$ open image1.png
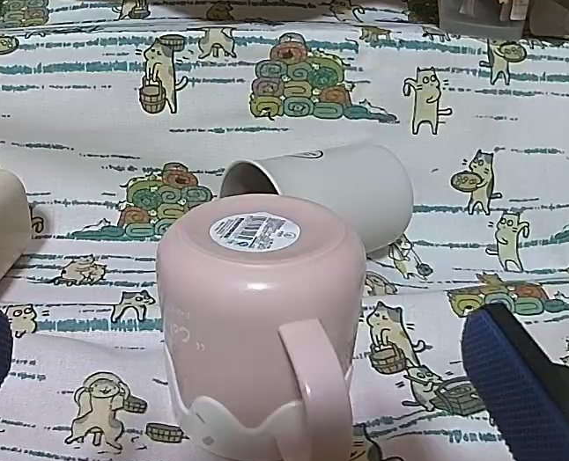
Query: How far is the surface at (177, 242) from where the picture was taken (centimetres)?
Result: 20.2 cm
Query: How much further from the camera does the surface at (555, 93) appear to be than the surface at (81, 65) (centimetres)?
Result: 5.6 cm
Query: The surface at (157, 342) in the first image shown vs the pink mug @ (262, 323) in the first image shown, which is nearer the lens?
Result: the pink mug @ (262, 323) in the first image shown
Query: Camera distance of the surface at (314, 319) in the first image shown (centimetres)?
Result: 18.5 cm
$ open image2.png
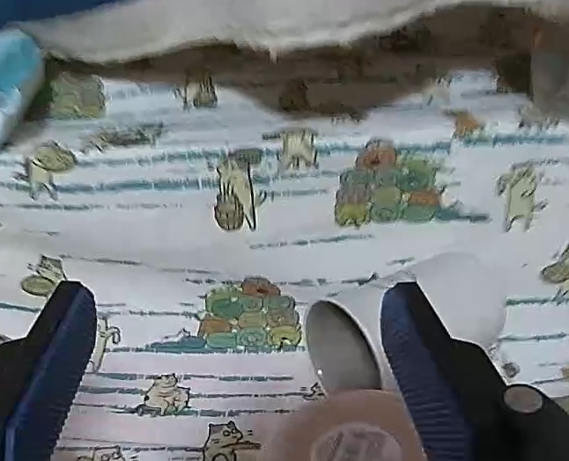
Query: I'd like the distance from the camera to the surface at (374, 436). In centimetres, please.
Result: 20.1 cm
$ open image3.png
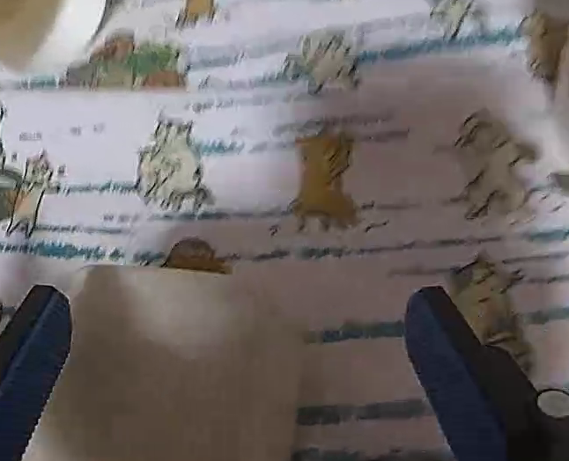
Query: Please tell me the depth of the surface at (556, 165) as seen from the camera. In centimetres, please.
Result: 19.3 cm
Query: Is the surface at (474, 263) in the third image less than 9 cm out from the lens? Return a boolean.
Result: false
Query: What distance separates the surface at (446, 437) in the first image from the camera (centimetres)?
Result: 22.0 cm
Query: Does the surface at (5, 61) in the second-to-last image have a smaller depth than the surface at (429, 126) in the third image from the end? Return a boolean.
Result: true
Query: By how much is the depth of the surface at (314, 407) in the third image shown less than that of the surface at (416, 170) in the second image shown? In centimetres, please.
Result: 17.4 cm
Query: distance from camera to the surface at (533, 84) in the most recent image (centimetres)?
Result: 21.3 cm
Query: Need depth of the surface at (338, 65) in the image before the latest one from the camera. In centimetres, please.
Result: 42.5 cm
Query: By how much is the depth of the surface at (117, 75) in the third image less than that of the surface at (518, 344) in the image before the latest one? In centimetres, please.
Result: 12.2 cm
